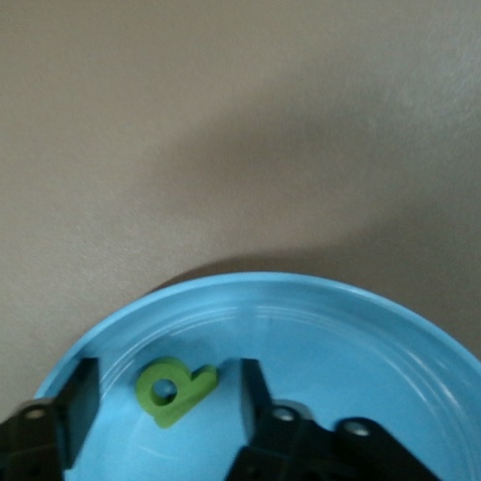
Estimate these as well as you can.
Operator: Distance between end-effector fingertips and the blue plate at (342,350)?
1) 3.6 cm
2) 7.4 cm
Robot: 2
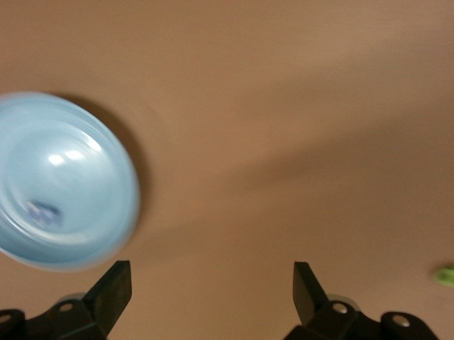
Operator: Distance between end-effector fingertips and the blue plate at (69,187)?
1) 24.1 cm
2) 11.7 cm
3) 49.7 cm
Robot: 1
